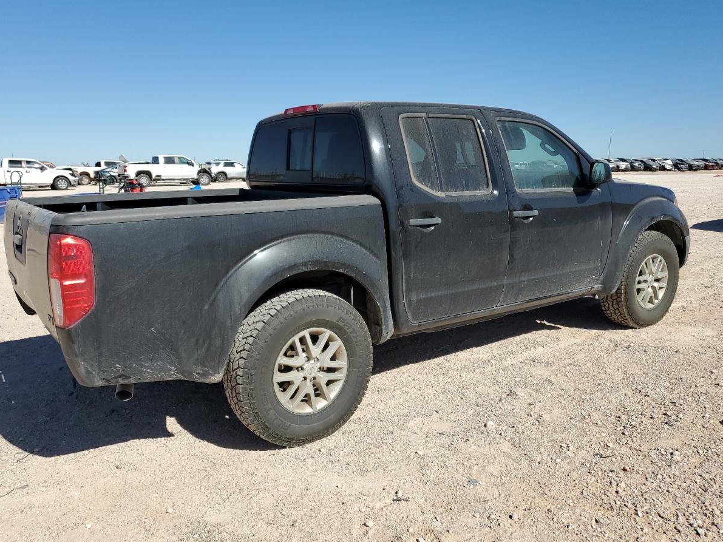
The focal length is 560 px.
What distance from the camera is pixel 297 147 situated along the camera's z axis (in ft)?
13.7

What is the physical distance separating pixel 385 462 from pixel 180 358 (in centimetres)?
121

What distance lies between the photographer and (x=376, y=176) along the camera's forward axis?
3438 millimetres

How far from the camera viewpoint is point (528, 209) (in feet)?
13.4

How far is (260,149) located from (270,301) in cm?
201

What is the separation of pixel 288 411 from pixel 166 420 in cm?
98

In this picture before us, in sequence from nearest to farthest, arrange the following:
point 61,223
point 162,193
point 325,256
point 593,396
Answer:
1. point 61,223
2. point 325,256
3. point 593,396
4. point 162,193

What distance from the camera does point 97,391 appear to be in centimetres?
392

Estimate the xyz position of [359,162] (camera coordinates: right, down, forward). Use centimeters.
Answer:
(-1, -68, 354)

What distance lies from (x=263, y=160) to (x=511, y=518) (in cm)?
321

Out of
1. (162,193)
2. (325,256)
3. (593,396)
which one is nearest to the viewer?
(325,256)

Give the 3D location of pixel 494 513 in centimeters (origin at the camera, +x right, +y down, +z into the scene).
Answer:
(60, 110, 256)

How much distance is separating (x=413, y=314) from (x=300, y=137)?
61.6 inches

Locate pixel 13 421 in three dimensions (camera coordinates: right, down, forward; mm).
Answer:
(-2164, 934, 3483)

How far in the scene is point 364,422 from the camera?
3.49 metres

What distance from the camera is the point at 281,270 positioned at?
3001 mm

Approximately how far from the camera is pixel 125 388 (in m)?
2.85

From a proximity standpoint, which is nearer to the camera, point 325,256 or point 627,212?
point 325,256

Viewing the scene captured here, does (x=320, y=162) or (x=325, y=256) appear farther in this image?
(x=320, y=162)

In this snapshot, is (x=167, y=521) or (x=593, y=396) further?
(x=593, y=396)

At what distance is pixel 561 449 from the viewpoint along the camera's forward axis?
10.1 feet

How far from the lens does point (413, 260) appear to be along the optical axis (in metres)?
3.53

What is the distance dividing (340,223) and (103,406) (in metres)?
2.02
